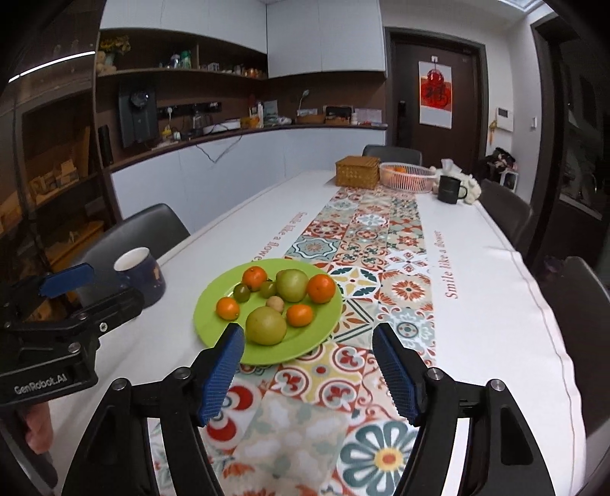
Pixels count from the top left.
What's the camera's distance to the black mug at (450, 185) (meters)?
0.721 meters
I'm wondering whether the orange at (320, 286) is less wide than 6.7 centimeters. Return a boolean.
true
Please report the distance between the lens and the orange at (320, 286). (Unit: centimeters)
32.4 centimeters
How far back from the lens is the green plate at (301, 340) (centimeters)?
28.4 centimeters
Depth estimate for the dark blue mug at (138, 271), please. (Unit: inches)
12.6 inches
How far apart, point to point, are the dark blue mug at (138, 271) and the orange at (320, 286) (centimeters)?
30.3 centimeters
